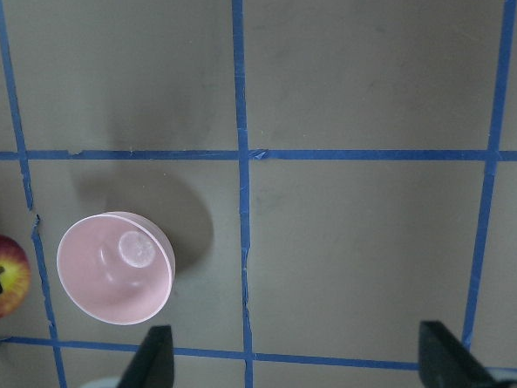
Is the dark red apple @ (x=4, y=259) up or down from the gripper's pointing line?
Down
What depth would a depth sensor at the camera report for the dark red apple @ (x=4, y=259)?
35.2 cm
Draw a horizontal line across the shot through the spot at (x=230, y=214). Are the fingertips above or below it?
Below
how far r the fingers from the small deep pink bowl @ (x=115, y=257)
35.1 cm
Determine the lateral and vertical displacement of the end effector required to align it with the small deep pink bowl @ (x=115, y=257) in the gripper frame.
Left: 18.3 cm, then down: 5.4 cm
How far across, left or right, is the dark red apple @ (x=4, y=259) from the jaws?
Left: 23.9 cm
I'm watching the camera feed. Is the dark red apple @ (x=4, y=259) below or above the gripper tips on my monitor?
Above
